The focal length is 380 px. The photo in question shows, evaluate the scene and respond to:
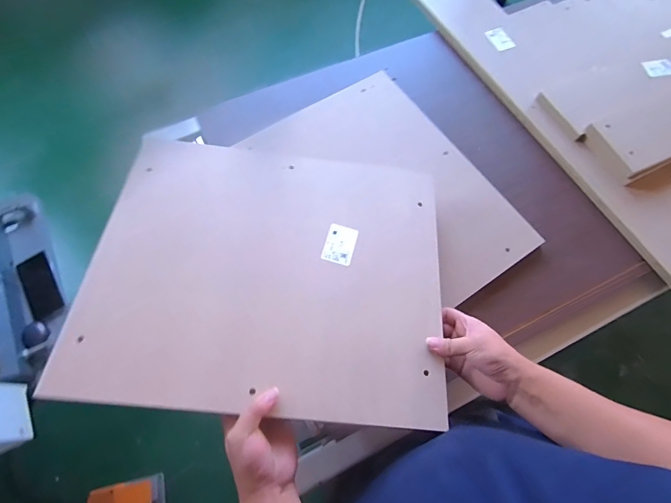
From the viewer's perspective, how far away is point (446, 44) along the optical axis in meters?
0.846

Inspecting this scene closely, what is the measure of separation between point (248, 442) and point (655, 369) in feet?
6.186

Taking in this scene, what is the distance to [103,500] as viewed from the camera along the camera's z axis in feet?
3.730

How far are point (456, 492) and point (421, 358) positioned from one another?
18.7 centimetres

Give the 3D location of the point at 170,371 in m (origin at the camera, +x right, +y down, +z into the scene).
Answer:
(-0.191, 0.139, 0.440)

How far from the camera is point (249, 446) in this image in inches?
15.93

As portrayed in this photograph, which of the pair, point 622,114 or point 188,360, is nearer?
point 188,360

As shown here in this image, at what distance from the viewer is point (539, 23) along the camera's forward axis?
93.5 centimetres

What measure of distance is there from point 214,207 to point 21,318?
642 mm

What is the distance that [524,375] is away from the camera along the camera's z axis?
433mm

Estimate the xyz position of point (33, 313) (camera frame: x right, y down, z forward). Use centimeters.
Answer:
(-70.7, 14.5, 89.2)

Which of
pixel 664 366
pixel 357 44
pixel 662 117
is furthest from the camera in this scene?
pixel 357 44

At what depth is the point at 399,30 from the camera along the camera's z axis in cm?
198.4

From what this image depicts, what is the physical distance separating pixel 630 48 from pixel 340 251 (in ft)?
3.054

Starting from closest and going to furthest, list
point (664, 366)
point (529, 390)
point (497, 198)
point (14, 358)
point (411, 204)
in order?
point (529, 390)
point (411, 204)
point (497, 198)
point (14, 358)
point (664, 366)

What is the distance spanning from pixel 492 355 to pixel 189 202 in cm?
45.0

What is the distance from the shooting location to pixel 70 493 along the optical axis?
1.232 meters

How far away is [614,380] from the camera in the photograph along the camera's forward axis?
148.6 centimetres

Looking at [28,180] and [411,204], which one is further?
[28,180]

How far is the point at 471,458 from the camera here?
330 millimetres

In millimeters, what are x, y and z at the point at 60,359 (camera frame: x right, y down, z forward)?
(-310, 122, 429)

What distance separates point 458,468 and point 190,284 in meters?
0.371
